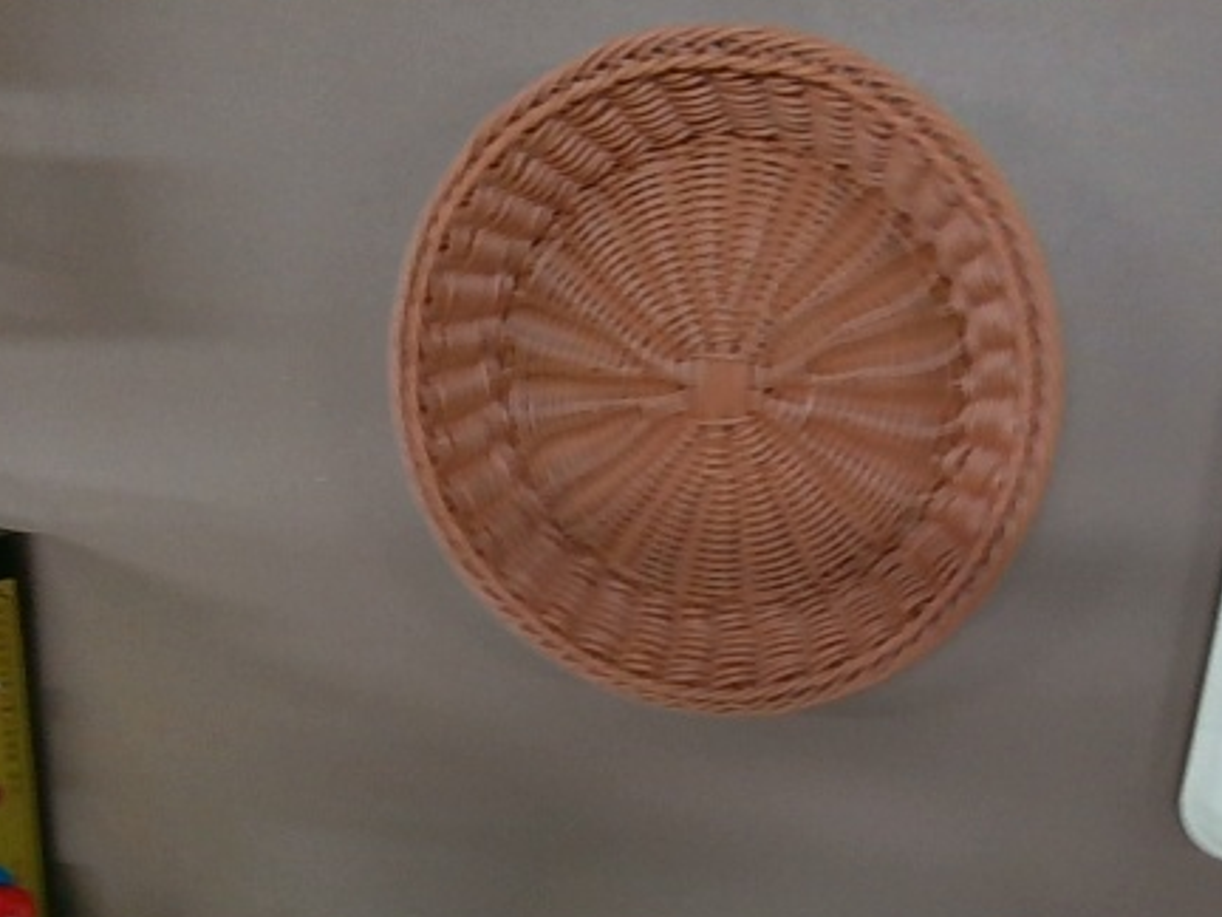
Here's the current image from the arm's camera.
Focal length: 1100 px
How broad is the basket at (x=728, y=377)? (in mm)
Around 289mm, I'd say.
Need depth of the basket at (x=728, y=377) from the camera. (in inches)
20.1in or so.
